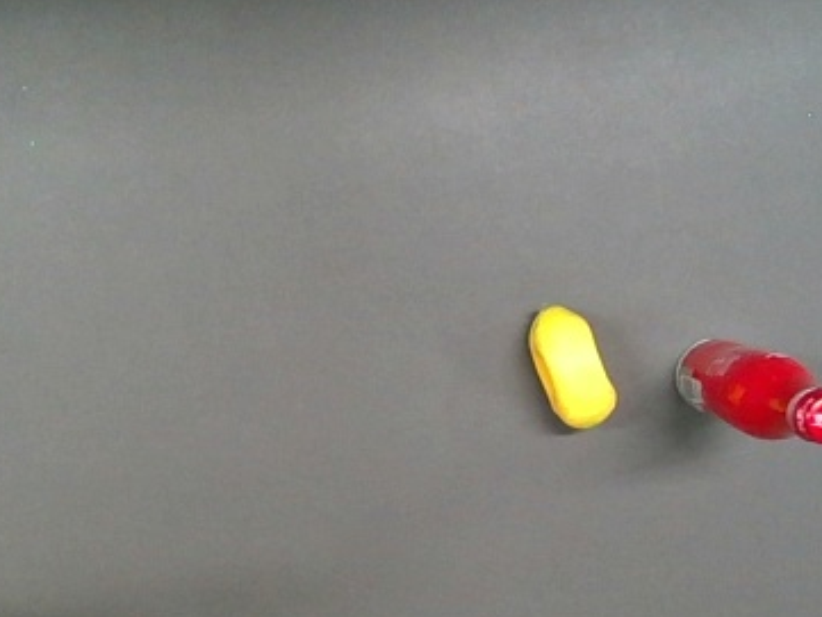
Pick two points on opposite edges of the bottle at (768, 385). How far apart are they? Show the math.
Real size ≈ 5.3 cm
Edge pixels: (756, 436), (777, 352)
Size in the image = √((777 − 756)² + (436 − 352)²) = 87 px
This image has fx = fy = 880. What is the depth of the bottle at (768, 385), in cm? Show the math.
Distance from the camera = focal length × real size / size in the image = 880 × 5.3 / 87 = 53.6 cm
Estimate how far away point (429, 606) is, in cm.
65.0
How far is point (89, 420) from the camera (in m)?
0.62
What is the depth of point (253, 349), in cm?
61.5
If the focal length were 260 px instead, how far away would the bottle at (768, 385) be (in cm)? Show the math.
Distance from the camera = focal length × real size / size in the image = 260 × 5.3 / 87 = 15.8 cm
